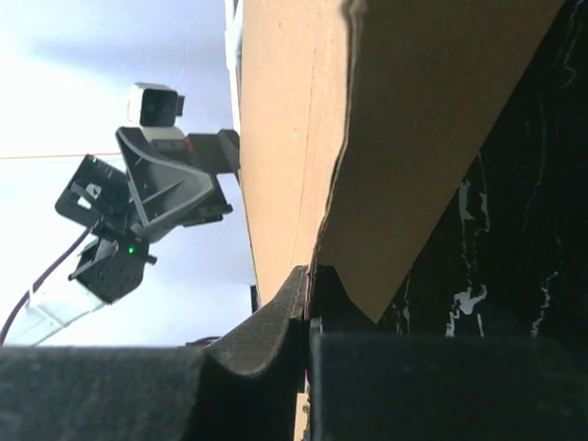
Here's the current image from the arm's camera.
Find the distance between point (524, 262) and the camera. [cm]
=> Roughly 12.8 centimeters.
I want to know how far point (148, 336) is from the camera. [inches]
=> Roughly 37.1 inches.
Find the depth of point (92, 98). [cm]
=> Roughly 85.8 centimeters.
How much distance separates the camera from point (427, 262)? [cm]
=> Roughly 18.9 centimeters.
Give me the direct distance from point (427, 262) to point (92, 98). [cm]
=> Roughly 84.1 centimeters.
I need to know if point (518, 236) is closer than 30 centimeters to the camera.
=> Yes.
